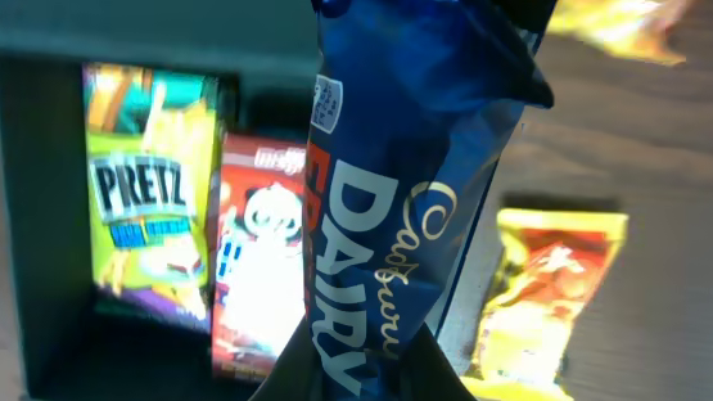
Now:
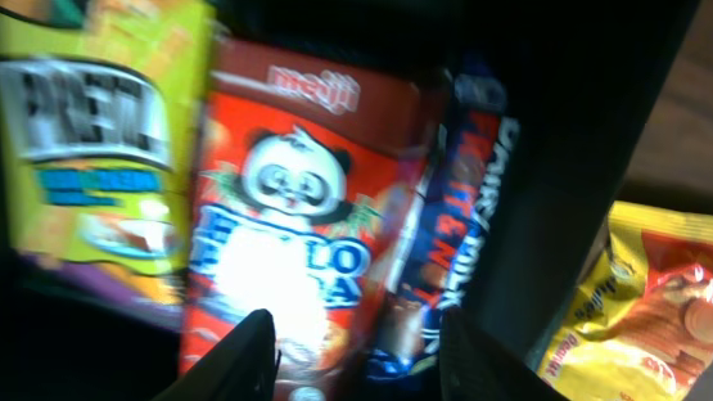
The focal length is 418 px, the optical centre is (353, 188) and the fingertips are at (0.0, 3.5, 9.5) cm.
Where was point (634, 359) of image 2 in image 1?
[531, 316]
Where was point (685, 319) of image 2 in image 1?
[556, 282]
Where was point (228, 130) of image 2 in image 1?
[234, 189]
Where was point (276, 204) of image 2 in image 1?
[265, 232]
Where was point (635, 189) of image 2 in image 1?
[515, 199]
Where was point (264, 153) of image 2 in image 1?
[256, 201]
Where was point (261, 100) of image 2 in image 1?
[253, 168]
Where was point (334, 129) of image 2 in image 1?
[296, 181]
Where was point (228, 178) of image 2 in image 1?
[236, 219]
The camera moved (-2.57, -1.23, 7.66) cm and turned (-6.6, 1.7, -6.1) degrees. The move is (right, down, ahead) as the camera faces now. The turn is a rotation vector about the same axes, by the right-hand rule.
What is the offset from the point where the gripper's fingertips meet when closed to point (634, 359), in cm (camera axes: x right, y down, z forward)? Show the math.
Same point in image 1: (531, 316)
Lens distortion: small
Corrected for the turn = (531, 316) rotated by (6.6, -1.7, 6.1) degrees = (500, 280)
Disparity in x = 500 − 634 = -134 px
Pixels from centre = 500 − 353 = 147 px
Depth = (focal length × move right − pixels from centre × move ahead) ÷ disparity = (418 × (-2.57) − 147 × 7.66) ÷ (-134) = (-1074.26 − 1126.02) ÷ (-134) = -2200.28 ÷ (-134) = 16.4 cm
Right of the camera ≈ 11.2 cm
Down from the camera ≈ 6.8 cm
From the fingertips = (right, down, depth) − fingertips = (11.2, 6.8, 16.4) − (0.0, 3.5, 9.5) = (11.2, 3.3, 6.9) cm
Between the fingers? no
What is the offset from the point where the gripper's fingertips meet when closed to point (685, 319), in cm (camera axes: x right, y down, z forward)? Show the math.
Same point in image 1: (556, 282)
Lens distortion: small
Corrected for the turn = (556, 282) rotated by (6.6, -1.7, 6.1) degrees = (529, 251)
Disparity in x = 529 − 685 = -156 px
Pixels from centre = 529 − 353 = 176 px
Depth = (focal length × move right − pixels from centre × move ahead) ÷ disparity = (418 × (-2.57) − 176 × 7.66) ÷ (-156) = (-1074.26 − 1348.16) ÷ (-156) = -2422.42 ÷ (-156) = 15.5 cm
Right of the camera ≈ 12.5 cm
Down from the camera ≈ 4.9 cm
From the fingertips = (right, down, depth) − fingertips = (12.5, 4.9, 15.5) − (0.0, 3.5, 9.5) = (12.5, 1.4, 6.0) cm
Between the fingers? no
